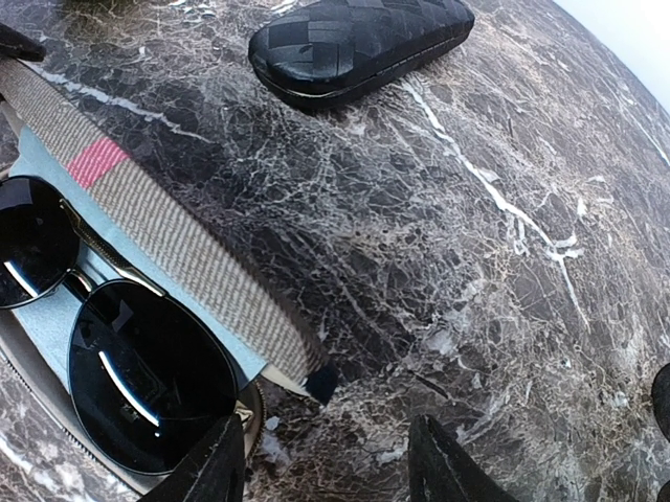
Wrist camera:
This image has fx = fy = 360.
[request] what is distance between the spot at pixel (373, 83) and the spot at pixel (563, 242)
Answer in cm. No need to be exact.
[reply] 14
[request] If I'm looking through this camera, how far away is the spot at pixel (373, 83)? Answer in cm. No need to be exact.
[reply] 16
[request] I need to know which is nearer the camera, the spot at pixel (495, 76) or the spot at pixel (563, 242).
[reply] spot at pixel (563, 242)
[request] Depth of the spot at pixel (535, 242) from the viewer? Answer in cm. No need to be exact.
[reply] 17
